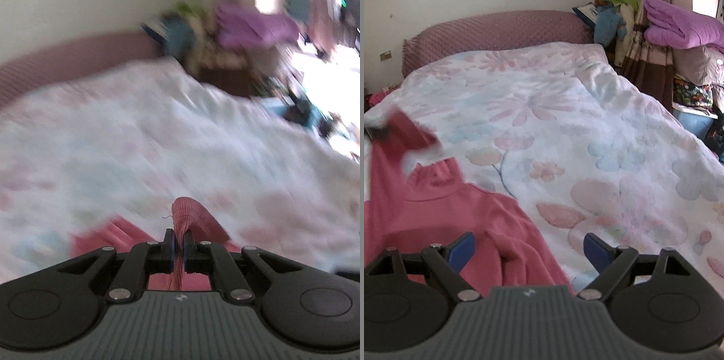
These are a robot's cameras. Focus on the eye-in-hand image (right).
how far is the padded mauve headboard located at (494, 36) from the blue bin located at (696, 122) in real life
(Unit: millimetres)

roughly 1840 mm

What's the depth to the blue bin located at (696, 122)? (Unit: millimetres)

roughly 1298 mm

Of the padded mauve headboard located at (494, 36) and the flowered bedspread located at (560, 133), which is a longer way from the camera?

the padded mauve headboard

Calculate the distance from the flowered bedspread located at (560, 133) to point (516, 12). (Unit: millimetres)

roughly 1655 mm

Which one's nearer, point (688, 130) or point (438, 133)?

point (438, 133)

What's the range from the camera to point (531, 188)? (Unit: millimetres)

roughly 454 mm

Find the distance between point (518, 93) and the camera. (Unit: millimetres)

roughly 914 mm

